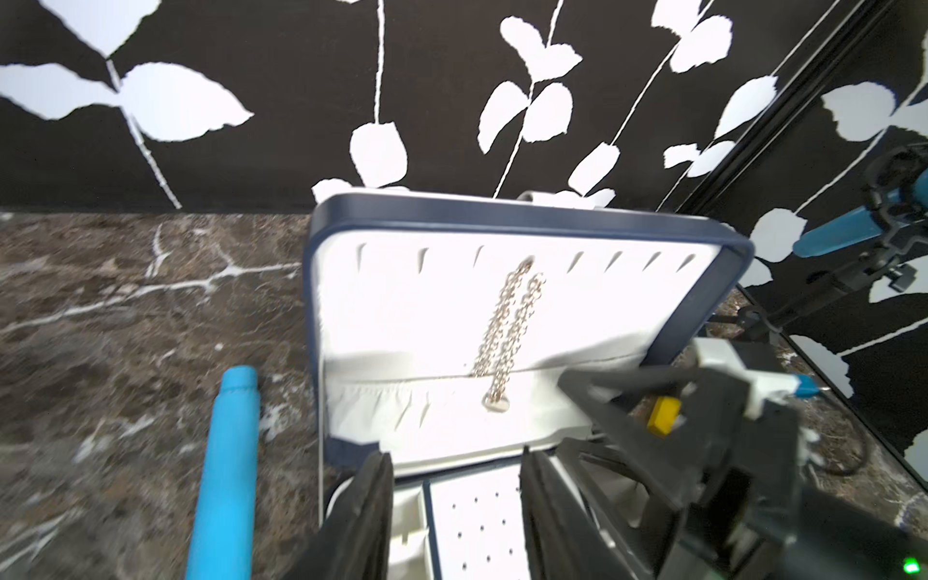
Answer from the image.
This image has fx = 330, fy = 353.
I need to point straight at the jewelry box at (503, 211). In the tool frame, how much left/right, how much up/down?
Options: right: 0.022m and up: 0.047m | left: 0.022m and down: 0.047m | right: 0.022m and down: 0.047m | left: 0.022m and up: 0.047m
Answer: right: 0.022m and up: 0.047m
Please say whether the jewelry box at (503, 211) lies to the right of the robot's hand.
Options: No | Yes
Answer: Yes
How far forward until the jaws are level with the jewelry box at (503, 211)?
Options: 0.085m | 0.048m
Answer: 0.085m
